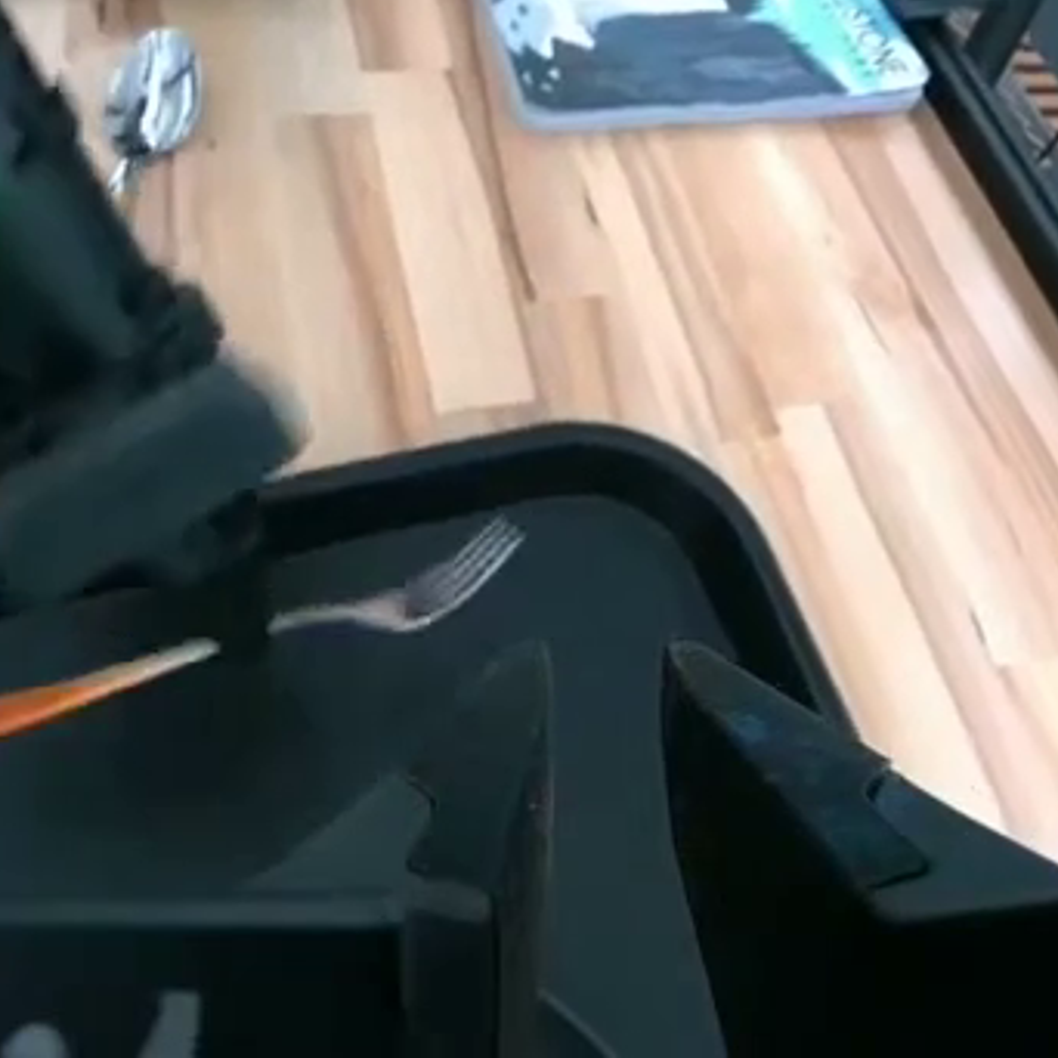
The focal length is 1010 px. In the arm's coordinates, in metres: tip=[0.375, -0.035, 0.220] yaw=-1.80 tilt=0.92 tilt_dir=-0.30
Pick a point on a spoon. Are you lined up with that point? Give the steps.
Spoon: pixel (153, 85)
Spot straight below the gripper: (482, 970)
Error right in the picture ≈ -0.161 m
Error up in the picture ≈ 0.358 m
Picture right, in the arm's axes = (cos(yaw), sin(yaw)) = (cos(-1.80), sin(-1.80)) = (-0.227, -0.974)
Picture up, in the arm's axes = (-sin(yaw), cos(yaw)) = (0.974, -0.227)
Move = error right · picture right + error up · picture up = -0.161 · (-0.227, -0.974) + 0.358 · (0.974, -0.227) = (0.385, 0.076) m
Goal = tip + move = (0.375, -0.035) + (0.385, 0.076) = (0.760, 0.041) m
Length of the move = √(0.385² + 0.076²) = 0.392 m
Lined up (within 0.02 m)? 0.392 ≥ 0.02, so no
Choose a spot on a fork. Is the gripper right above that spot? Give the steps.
Fork: pixel (477, 564)
Spot straight below the gripper: (482, 970)
Error right in the picture ≈ -0.006 m
Error up in the picture ≈ 0.134 m
Picture right, in the arm's axes = (cos(yaw), sin(yaw)) = (cos(-1.80), sin(-1.80)) = (-0.227, -0.974)
Picture up, in the arm's axes = (-sin(yaw), cos(yaw)) = (0.974, -0.227)
Move = error right · picture right + error up · picture up = -0.006 · (-0.227, -0.974) + 0.134 · (0.974, -0.227) = (0.132, -0.025) m
Goal = tip + move = (0.375, -0.035) + (0.132, -0.025) = (0.507, -0.060) m
Length of the move = √(0.132² + (-0.025)²) = 0.134 m
Lined up (within 0.02 m)? 0.134 ≥ 0.02, so no
